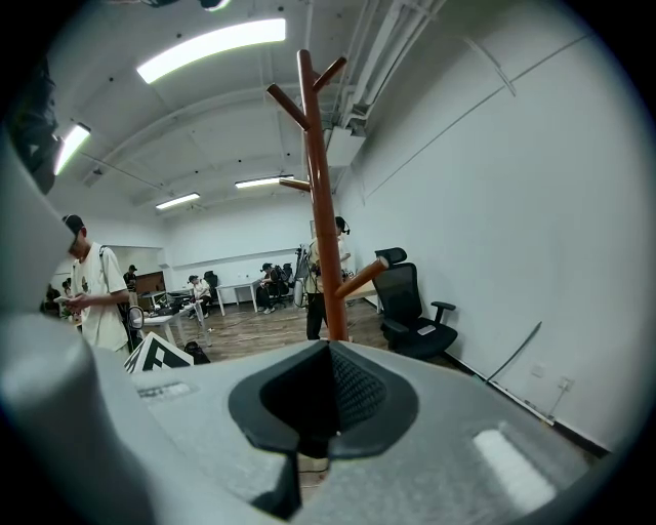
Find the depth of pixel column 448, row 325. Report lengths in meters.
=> Close to 1.25 meters.
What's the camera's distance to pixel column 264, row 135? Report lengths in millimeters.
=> The depth is 2127 millimeters.
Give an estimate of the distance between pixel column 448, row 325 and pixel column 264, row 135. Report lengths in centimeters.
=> I get 374 centimeters.
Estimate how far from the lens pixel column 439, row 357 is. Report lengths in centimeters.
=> Pixel column 439, row 357 sits about 129 centimeters away.
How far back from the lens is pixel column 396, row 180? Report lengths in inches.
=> Close to 70 inches.
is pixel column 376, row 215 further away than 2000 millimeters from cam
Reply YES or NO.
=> YES
